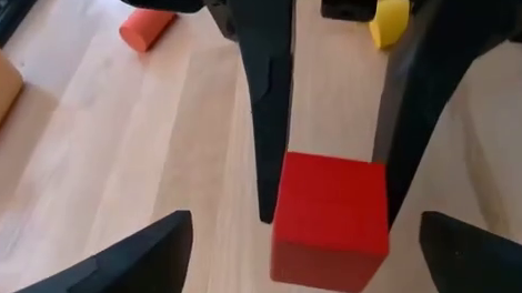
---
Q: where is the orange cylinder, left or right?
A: Left.
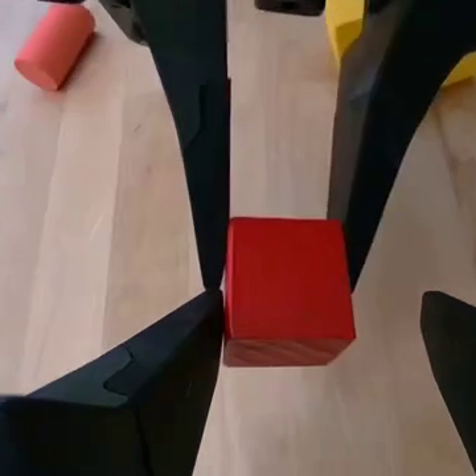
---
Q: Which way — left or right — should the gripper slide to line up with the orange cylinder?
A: Left.
